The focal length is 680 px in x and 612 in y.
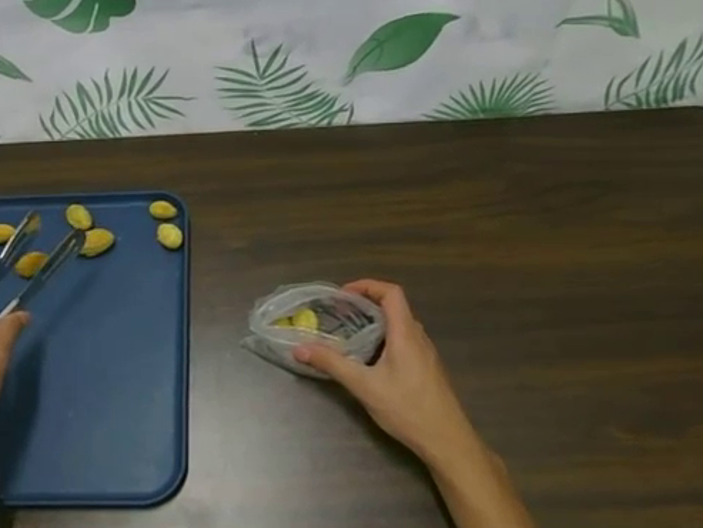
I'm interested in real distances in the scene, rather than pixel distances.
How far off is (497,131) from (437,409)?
38.7cm

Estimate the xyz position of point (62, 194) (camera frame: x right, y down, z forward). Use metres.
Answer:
(-0.283, -0.073, 0.634)

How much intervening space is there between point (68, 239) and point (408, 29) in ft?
1.261

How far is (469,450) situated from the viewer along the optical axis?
519 millimetres

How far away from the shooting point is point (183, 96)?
26.32 inches

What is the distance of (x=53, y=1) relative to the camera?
53.7 centimetres

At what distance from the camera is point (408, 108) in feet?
2.444

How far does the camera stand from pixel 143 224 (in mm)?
632

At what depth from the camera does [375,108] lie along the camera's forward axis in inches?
28.88

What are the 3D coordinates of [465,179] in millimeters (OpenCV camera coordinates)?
(114, -97, 736)

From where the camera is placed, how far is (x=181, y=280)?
2.022ft

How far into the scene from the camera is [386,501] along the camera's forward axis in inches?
21.94

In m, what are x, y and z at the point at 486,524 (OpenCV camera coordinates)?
(0.080, 0.182, 0.502)

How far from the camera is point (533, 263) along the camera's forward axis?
69.5cm
